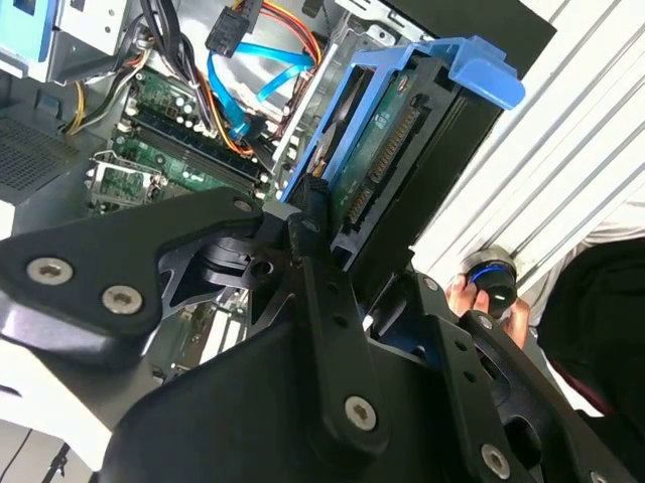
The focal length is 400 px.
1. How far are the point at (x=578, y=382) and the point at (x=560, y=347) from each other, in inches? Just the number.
3.7
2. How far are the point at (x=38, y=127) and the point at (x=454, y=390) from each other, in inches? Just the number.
17.9
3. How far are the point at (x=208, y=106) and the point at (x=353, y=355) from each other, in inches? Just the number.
12.5
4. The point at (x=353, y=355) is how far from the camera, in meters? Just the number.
0.074
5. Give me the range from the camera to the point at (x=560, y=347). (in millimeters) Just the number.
818
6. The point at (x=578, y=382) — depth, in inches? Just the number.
32.8
